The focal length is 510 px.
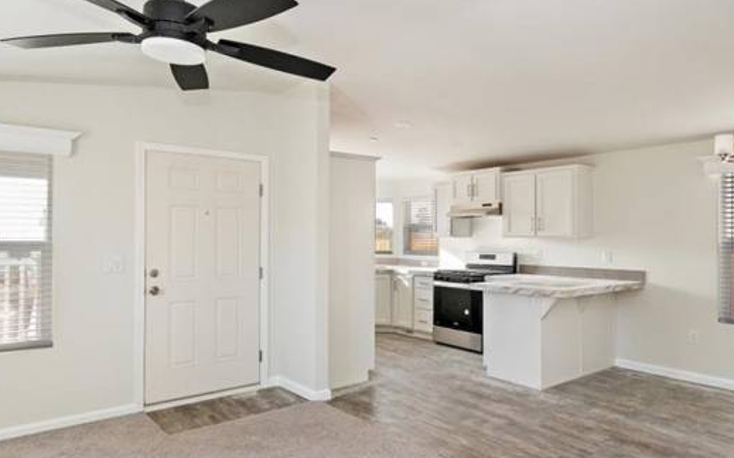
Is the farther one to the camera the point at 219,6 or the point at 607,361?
the point at 607,361

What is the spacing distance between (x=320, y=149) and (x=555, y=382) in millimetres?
2995

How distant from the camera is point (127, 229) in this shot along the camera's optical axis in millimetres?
3900

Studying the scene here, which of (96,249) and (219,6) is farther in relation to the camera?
(96,249)

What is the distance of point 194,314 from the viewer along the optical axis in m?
4.18

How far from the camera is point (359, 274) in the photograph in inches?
183

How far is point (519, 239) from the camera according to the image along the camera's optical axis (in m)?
6.40

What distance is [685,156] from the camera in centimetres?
486

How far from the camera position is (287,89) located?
4.27 m

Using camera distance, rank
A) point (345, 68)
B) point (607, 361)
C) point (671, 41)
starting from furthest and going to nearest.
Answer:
point (607, 361) > point (345, 68) > point (671, 41)

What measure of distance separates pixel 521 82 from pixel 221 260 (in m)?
2.75

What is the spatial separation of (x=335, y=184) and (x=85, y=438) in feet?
8.64

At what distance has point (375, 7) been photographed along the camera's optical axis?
2.45 meters

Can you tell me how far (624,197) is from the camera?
535 centimetres

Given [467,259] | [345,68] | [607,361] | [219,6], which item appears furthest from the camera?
[467,259]

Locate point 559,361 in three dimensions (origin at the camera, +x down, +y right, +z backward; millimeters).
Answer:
(1240, 1810, -4647)

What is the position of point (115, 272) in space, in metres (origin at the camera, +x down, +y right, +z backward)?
(0.32, -1.86, -3.85)

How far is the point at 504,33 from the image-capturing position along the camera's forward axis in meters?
2.65

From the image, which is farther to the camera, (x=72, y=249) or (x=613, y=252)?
(x=613, y=252)

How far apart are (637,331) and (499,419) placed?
7.85 ft

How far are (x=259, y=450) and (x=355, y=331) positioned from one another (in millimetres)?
1609

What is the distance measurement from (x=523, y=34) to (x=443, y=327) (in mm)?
4347

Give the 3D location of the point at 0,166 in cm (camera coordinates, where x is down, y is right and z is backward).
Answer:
(-41, -239, -344)
